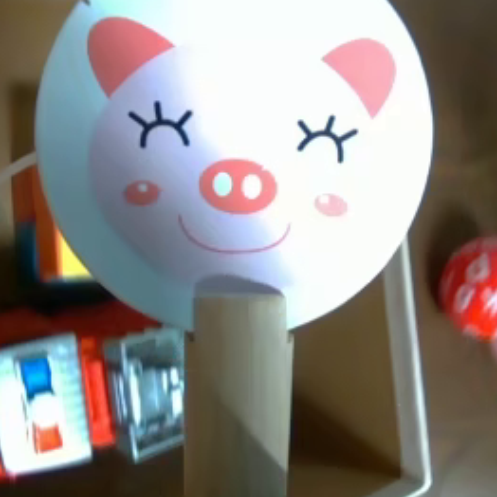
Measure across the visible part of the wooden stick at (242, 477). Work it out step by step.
Physical size ≈ 1.4 cm
Edges: (184, 476), (284, 478)
Size in pixels = √((284 - 184)² + (478 - 476)²) = 100 px
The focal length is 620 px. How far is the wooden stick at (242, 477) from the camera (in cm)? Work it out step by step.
Depth = focal length · physical size / size in pixels = 620 · 1.4 / 100 = 8.7 cm
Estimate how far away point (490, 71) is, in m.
0.443
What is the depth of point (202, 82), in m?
0.088
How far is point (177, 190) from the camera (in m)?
0.089
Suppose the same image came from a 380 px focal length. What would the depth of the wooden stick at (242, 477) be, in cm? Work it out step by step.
Depth = focal length · physical size / size in pixels = 380 · 1.4 / 100 = 5.3 cm
